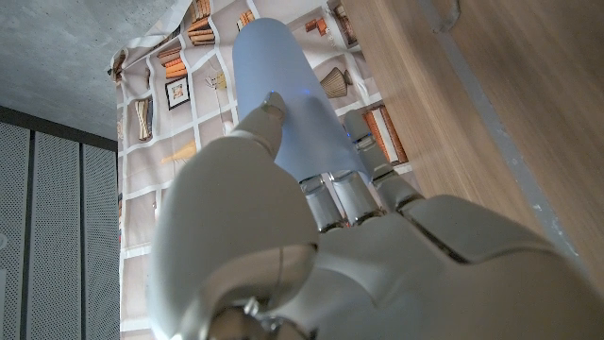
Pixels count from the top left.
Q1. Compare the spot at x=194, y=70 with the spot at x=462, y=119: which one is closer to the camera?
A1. The spot at x=462, y=119

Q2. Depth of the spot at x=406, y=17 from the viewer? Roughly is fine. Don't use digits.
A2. Two hundred sixty-seven millimetres

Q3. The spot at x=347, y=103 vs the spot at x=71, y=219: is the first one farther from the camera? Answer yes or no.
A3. No

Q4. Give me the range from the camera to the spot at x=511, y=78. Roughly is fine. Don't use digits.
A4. One hundred fifty-four millimetres

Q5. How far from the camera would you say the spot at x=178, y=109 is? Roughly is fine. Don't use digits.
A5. Seven hundred two millimetres

